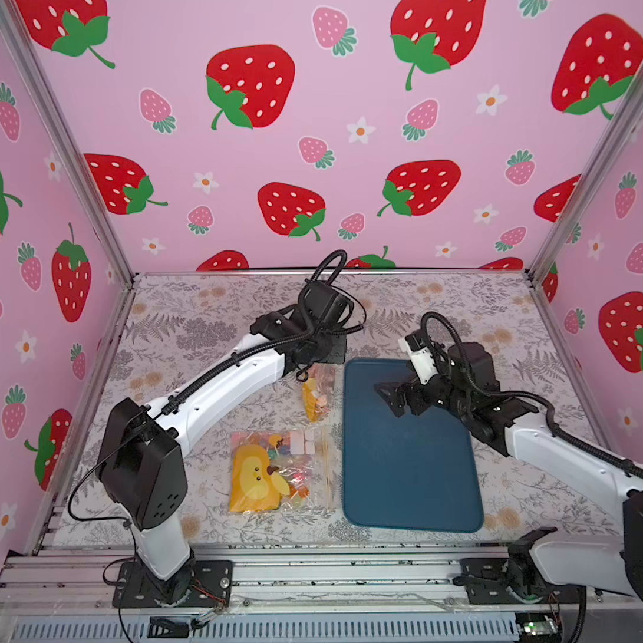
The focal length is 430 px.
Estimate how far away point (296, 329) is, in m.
0.599
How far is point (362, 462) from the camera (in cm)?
89.3
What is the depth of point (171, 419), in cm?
47.1
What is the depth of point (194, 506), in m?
0.844
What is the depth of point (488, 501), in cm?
84.8
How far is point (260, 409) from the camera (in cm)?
97.8
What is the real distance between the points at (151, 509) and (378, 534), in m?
0.503
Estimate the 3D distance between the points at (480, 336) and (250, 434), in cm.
62.7
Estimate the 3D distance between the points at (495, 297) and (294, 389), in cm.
62.3
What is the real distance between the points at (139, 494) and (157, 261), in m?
0.893
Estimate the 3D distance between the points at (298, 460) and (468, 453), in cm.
35.7
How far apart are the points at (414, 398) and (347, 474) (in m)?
0.234
